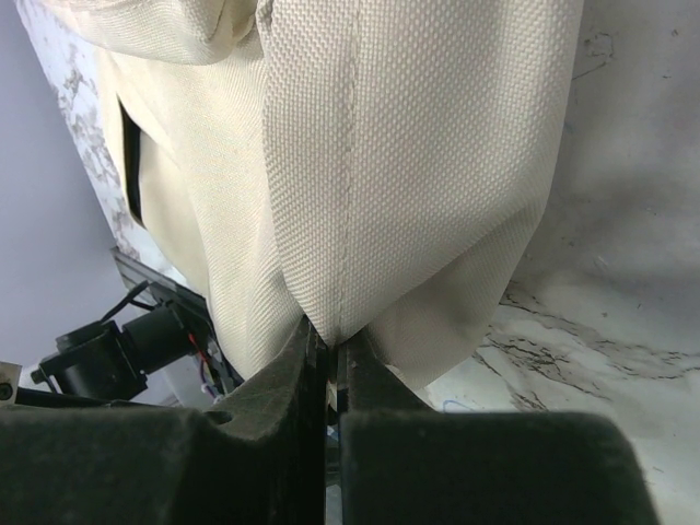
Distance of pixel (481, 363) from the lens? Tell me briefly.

Along the camera's viewing axis, pixel (481, 363) is 19.7 cm out.

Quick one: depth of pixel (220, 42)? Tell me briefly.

From the viewpoint of this photo, pixel (220, 42) is 13.9 cm away.

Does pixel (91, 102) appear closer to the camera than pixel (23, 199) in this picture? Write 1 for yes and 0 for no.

1

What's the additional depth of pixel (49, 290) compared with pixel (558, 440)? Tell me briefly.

From the viewpoint, pixel (49, 290) is farther than pixel (558, 440) by approximately 67.2 cm.

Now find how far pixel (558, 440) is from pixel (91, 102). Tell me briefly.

As the crow flies, pixel (91, 102) to pixel (558, 440) is 57.4 cm.

